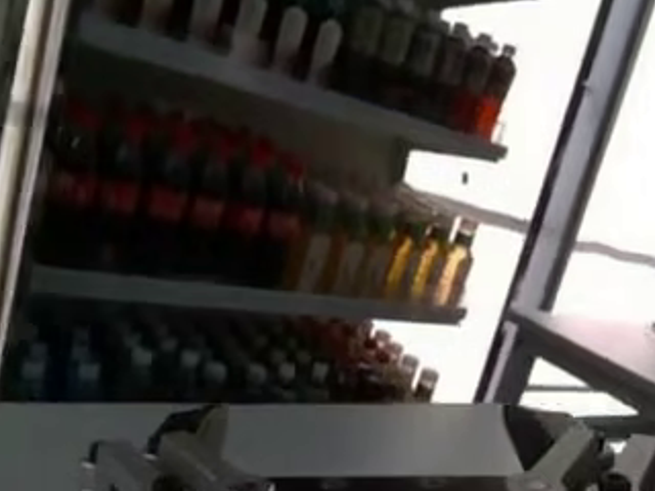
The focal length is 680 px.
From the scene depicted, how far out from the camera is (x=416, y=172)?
5.348ft

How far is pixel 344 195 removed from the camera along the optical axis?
124.6cm

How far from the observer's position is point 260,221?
114.6cm

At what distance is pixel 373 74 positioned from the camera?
1.230 metres

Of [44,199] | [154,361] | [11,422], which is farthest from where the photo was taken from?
[154,361]

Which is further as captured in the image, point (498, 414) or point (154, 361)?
point (154, 361)

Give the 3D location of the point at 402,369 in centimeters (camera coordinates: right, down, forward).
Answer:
(15.9, 26.2, 143.2)

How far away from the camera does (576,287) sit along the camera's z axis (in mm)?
2579

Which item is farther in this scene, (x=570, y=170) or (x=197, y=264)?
(x=570, y=170)

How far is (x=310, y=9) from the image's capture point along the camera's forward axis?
1.130 metres

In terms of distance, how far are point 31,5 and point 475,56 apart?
0.845 metres

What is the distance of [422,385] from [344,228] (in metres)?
0.415

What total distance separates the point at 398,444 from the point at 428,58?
0.868 m

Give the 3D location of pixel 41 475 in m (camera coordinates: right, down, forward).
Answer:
(-0.169, 0.136, 0.397)

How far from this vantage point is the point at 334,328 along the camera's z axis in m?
1.437

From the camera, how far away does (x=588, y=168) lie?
2.387 meters

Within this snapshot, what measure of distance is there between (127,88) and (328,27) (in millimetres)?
420

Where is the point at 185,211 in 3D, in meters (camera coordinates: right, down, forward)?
(-0.227, -0.054, 1.080)

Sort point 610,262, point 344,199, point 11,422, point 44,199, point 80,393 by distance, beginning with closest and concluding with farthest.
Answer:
point 11,422, point 44,199, point 80,393, point 344,199, point 610,262

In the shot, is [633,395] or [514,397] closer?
[633,395]

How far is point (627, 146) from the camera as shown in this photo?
2.505 meters

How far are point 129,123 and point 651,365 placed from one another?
96.2 cm

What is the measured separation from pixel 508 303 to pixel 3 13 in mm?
1029
